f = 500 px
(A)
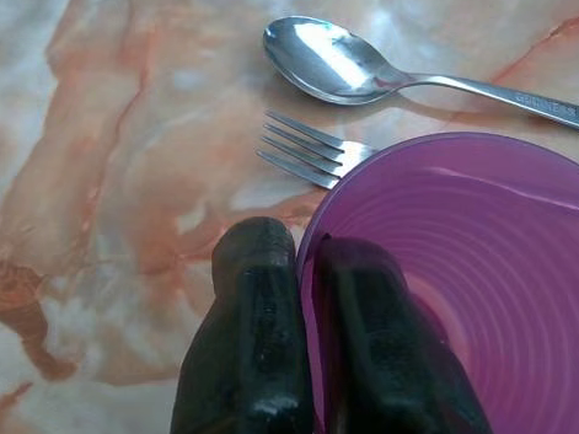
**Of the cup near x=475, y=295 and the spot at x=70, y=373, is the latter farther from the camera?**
Yep.

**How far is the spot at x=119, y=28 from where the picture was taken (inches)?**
Around 9.0 inches.

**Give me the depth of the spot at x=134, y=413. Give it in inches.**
Around 6.3 inches.

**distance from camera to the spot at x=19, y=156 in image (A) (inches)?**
Around 7.8 inches.

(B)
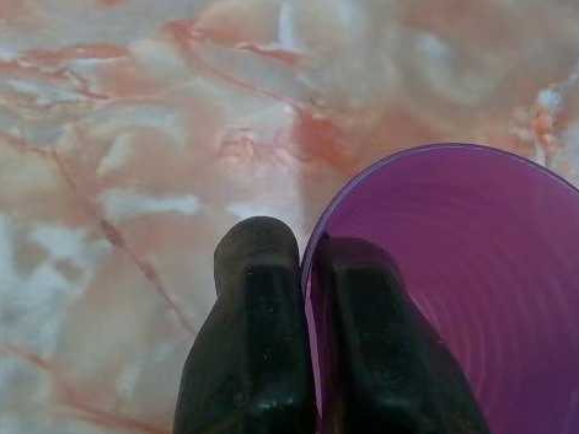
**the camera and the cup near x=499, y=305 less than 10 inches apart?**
Yep.

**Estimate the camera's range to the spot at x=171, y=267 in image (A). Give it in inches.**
Around 7.1 inches.

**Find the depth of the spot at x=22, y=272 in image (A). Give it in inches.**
Around 7.0 inches.

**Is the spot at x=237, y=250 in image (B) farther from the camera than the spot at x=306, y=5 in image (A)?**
Nope.

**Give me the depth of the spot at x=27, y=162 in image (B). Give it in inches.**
Around 7.4 inches.

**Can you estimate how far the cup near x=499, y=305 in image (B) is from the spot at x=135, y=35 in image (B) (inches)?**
Around 7.4 inches.

